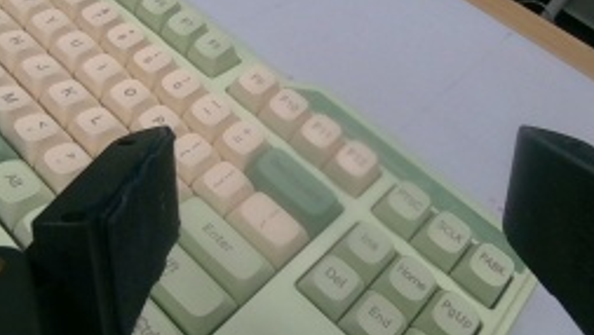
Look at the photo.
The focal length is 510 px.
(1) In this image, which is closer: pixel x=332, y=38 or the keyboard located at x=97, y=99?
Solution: The keyboard located at x=97, y=99
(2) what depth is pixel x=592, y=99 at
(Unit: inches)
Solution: 14.1 inches
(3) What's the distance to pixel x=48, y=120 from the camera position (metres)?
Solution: 0.193 metres
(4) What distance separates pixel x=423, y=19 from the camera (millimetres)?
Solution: 371 millimetres
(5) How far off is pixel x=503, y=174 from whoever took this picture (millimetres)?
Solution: 284 millimetres
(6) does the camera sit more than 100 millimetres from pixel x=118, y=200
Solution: No
